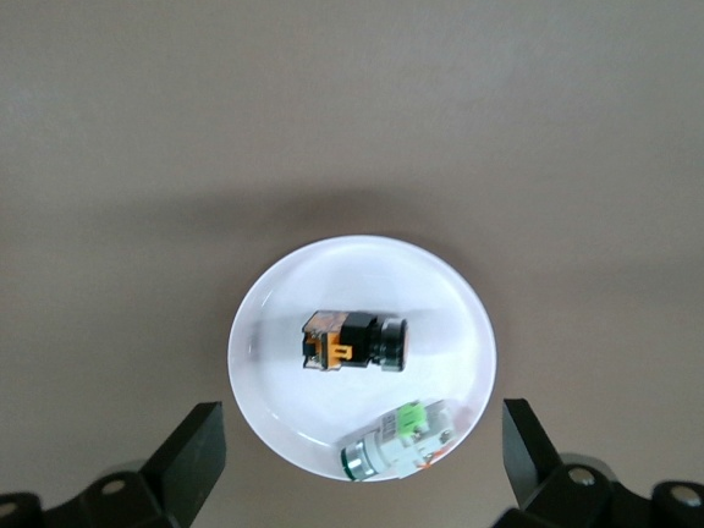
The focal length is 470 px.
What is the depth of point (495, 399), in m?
0.352
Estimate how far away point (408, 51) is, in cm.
30.0
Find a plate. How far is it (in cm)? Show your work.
Position in the image: (306, 412)
Edges: (233, 387), (488, 318)
Size in the image = sqrt((488 - 233)**2 + (387 - 318)**2) = 264 px
Physical size ~ 18.3 cm
Distance = focal length * physical size / size in the image = 470 * 18.3 / 264 = 32.6 cm
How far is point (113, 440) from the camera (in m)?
0.356
